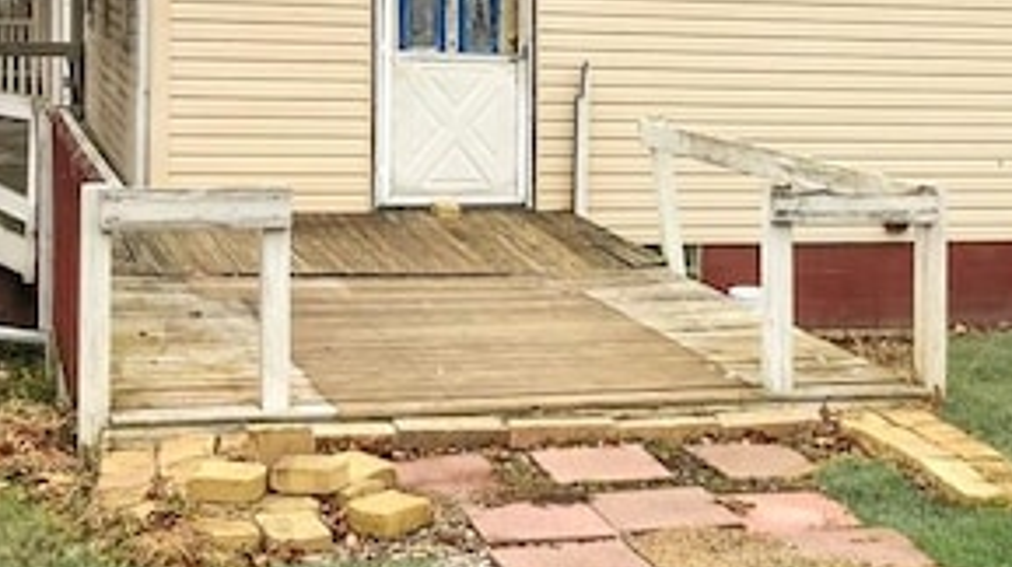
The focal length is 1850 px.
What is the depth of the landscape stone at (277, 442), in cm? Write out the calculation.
Edges: (246, 446), (316, 442)
Real span ≈ 25.2 cm
Span in pixels = √((316 − 246)² + (446 − 442)²) = 70 px
Depth = focal length × real span ÷ span in pixels = 1850 × 25.2 ÷ 70 = 666.0 cm
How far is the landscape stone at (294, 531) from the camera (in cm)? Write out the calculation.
Edges: (259, 527), (330, 527)
Real span ≈ 22.1 cm
Span in pixels = 330 − 259 = 71 px
Depth = focal length × real span ÷ span in pixels = 1850 × 22.1 ÷ 71 = 575.8 cm
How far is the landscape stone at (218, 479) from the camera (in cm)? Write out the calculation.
Edges: (180, 480), (267, 482)
Real span ≈ 28.3 cm
Span in pixels = √((267 − 180)² + (482 − 480)²) = 87 px
Depth = focal length × real span ÷ span in pixels = 1850 × 28.3 ÷ 87 = 601.8 cm
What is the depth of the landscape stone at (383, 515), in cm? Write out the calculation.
Edges: (347, 524), (432, 505)
Real span ≈ 27.5 cm
Span in pixels = √((432 − 347)² + (524 − 505)²) = 87 px
Depth = focal length × real span ÷ span in pixels = 1850 × 27.5 ÷ 87 = 584.8 cm
